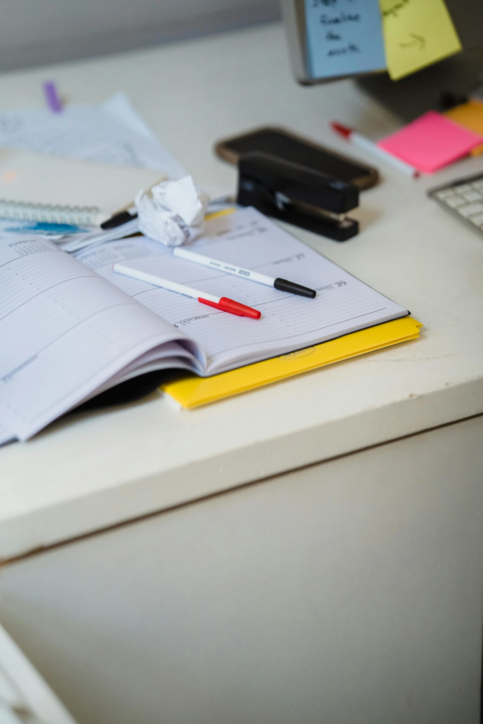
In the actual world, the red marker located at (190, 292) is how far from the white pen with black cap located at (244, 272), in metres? 0.060 m
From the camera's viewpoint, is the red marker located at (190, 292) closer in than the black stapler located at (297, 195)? Yes
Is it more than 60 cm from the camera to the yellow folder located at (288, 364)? Yes
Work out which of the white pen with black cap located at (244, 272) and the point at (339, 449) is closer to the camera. The point at (339, 449)
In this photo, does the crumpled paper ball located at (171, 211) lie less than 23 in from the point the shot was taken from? No
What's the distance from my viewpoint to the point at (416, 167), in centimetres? 107.2 cm
